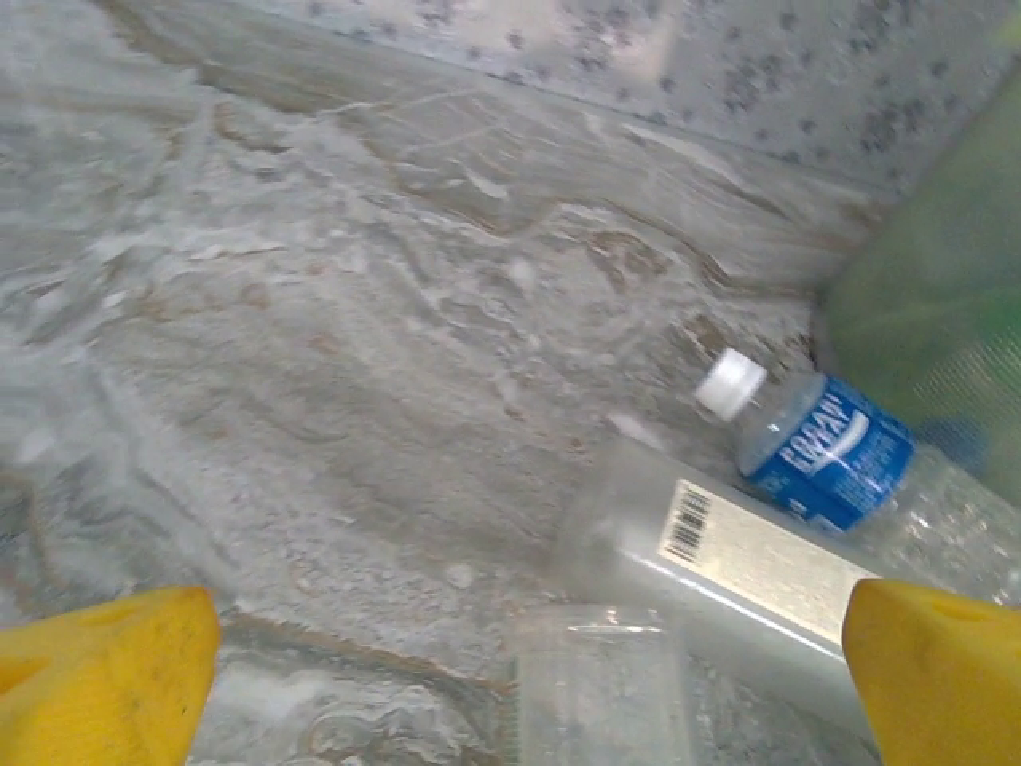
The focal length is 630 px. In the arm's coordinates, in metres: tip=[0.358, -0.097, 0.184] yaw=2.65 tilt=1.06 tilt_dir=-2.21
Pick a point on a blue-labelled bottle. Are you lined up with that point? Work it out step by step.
Blue-labelled bottle: pixel (822, 449)
Spot straight below the gripper: (411, 727)
Gap right in the image ≈ 0.157 m
Gap up in the image ≈ 0.102 m
Image right, in the arm's axes = (cos(yaw), sin(yaw)) = (cos(2.65), sin(2.65)) = (-0.882, 0.472)
Image up, in the arm's axes = (-sin(yaw), cos(yaw)) = (-0.472, -0.882)
Move = gap right × image right + gap up × image up = 0.157 × (-0.882, 0.472) + 0.102 × (-0.472, -0.882) = (-0.187, -0.016) m
New position = tip + move = (0.358, -0.097) + (-0.187, -0.016) = (0.171, -0.113) m
Length of the move = √((-0.187)² + (-0.016)²) = 0.188 m
Lined up (within 0.02 m)? 0.188 ≥ 0.02, so no
